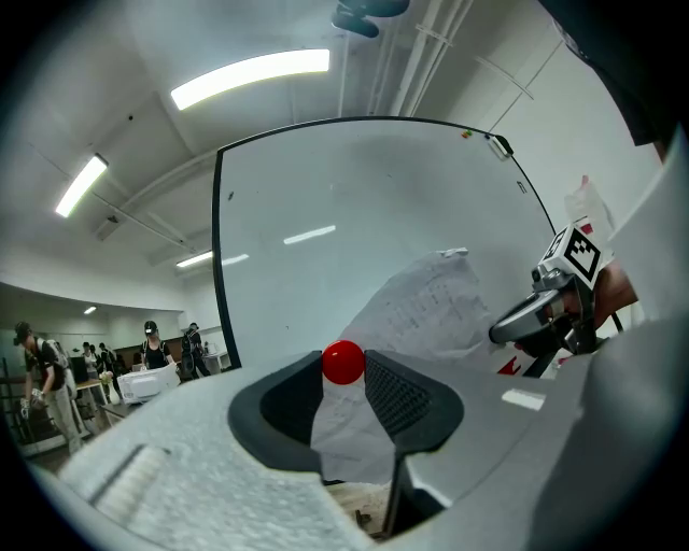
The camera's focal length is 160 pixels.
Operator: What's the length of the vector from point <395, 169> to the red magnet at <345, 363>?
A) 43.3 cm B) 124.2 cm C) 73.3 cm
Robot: A
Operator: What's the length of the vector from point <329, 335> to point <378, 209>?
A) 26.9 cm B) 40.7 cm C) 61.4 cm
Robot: A
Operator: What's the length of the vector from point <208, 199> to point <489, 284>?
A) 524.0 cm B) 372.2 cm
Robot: B
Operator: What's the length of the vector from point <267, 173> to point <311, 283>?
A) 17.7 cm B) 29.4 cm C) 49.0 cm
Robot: B
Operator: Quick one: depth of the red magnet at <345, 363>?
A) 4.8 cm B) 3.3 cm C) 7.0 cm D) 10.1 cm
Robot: D
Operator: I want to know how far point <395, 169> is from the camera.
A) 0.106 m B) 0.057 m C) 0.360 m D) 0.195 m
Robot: C
